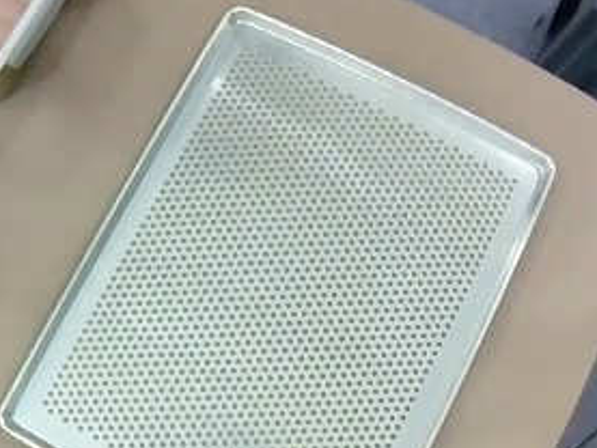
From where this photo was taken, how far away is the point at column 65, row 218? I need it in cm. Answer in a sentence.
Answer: Along the camera's viewing axis, the point at column 65, row 218 is 62.0 cm out.
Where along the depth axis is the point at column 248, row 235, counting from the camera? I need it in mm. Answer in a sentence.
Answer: Relative to the camera, the point at column 248, row 235 sits at a depth of 623 mm.
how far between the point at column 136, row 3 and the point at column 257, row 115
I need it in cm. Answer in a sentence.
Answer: Between the point at column 136, row 3 and the point at column 257, row 115, the distance is 15.4 cm.
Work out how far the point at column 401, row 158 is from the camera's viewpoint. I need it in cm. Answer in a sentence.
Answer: Measured from the camera, the point at column 401, row 158 is 64.9 cm away.
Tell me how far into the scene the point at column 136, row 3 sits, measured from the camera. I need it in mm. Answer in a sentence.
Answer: The camera is separated from the point at column 136, row 3 by 676 mm.
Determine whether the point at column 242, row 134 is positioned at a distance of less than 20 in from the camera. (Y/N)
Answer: N.
